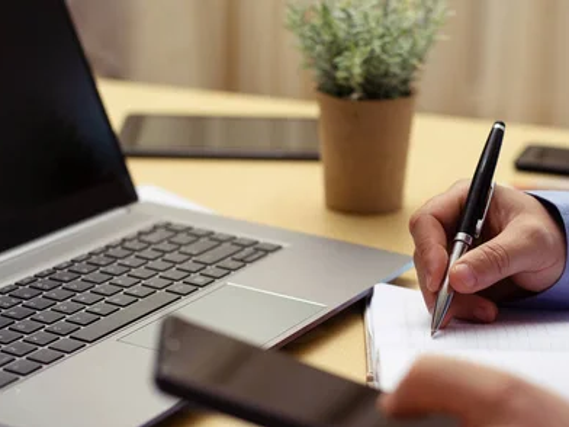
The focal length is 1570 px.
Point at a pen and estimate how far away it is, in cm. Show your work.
Position in the image: (471, 217)
Endpoints: (433, 336), (501, 121)
Span in the image = √((501 - 433)² + (336 - 121)²) = 225 px
Physical span ≈ 13.6 cm
Depth = focal length × physical span / span in the image = 1570 × 13.6 / 225 = 94.9 cm
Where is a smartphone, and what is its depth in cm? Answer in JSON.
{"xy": [286, 395], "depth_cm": 69.1}
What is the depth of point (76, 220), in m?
1.030
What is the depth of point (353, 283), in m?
0.957
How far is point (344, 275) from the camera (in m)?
0.968
